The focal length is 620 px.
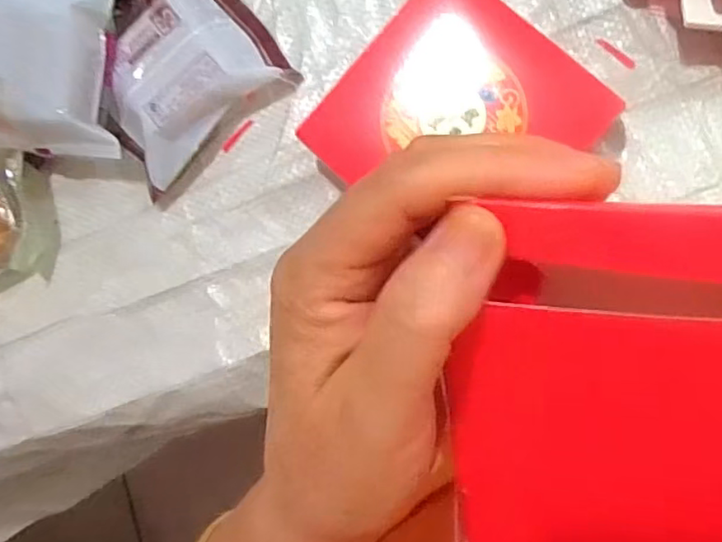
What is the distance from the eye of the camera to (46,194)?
0.45 metres

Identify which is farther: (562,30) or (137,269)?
(137,269)

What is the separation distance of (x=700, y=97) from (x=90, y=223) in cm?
40.0

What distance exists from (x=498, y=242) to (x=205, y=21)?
314 mm

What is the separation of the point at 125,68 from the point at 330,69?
0.13m

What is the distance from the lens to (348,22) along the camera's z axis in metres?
0.39

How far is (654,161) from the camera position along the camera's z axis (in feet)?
1.14

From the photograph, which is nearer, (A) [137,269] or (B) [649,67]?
(B) [649,67]

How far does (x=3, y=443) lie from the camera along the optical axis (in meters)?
0.43

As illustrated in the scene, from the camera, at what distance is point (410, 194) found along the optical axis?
14.8 centimetres

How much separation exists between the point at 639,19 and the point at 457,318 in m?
0.30

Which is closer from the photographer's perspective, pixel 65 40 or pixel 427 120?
pixel 427 120

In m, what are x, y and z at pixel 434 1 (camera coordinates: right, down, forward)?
(0.041, -0.151, 0.339)

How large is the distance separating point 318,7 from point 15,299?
28.3 centimetres

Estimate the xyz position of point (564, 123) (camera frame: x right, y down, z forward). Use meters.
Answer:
(0.108, -0.078, 0.320)

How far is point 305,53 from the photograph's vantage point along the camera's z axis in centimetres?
40.0

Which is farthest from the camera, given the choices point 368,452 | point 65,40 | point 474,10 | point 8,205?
point 8,205

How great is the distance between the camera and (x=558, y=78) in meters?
0.32

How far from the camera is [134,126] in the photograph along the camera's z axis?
0.40 m

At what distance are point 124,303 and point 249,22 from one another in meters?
0.20

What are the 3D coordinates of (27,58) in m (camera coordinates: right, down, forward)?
(-0.194, -0.125, 0.376)

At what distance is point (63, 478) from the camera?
1.823 feet

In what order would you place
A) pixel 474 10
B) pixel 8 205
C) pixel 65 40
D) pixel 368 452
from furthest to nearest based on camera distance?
1. pixel 8 205
2. pixel 65 40
3. pixel 474 10
4. pixel 368 452
